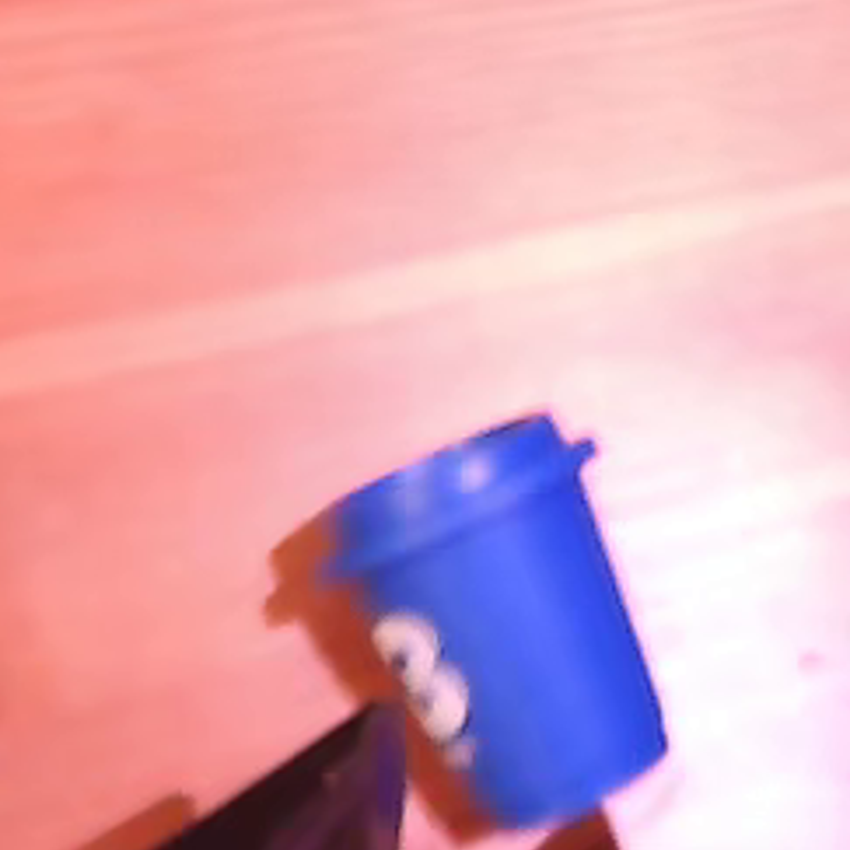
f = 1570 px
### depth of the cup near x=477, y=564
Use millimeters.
around 173 mm

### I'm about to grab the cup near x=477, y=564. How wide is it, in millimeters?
around 26 mm

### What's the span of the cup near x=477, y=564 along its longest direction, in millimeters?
around 44 mm

